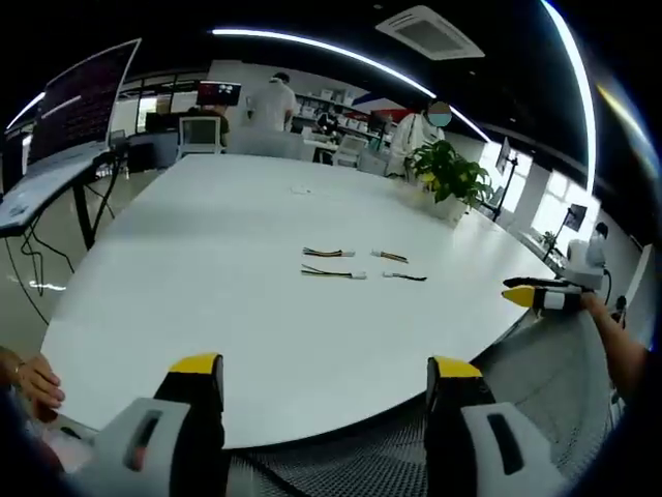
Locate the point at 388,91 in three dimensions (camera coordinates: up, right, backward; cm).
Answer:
(453.3, 161.2, -457.5)

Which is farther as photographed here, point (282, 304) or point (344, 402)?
point (282, 304)

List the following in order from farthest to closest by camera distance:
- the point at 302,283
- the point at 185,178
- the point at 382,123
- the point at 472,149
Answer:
the point at 472,149, the point at 382,123, the point at 185,178, the point at 302,283

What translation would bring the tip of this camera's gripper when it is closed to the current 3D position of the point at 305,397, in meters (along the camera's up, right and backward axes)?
(-0.072, -0.019, -0.039)

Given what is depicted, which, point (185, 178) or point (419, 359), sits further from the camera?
point (185, 178)

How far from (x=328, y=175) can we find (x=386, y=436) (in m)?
0.958

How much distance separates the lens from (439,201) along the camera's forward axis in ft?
2.562

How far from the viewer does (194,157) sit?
81.0 centimetres

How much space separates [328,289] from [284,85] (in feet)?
9.406

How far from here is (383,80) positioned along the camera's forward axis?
406.3 centimetres

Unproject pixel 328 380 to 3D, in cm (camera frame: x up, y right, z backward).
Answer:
(-11.6, -0.1, -18.3)

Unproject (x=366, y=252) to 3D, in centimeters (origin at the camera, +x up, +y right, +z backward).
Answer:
(0.9, 7.0, -41.4)

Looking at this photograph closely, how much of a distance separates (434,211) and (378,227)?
1.469ft

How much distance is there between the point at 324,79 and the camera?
15.050ft

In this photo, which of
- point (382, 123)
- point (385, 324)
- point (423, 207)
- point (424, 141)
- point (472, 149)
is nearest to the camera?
point (385, 324)

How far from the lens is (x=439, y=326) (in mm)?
279

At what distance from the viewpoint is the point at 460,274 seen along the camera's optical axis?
439 millimetres

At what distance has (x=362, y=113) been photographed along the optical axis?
17.659ft

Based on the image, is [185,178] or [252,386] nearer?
[252,386]

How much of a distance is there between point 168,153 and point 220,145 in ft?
7.686

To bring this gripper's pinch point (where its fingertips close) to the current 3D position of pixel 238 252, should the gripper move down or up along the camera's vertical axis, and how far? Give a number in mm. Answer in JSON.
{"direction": "up", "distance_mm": 58}

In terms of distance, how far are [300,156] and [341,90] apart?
5708 mm

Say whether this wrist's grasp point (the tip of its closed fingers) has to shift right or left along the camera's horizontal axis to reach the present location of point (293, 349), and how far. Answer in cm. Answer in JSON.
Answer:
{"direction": "left", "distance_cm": 3.4}

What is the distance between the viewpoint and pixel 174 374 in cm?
7.2

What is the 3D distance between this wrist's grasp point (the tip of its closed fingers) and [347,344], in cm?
11.2

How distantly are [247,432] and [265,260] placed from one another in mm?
236

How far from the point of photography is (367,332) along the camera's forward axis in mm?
246
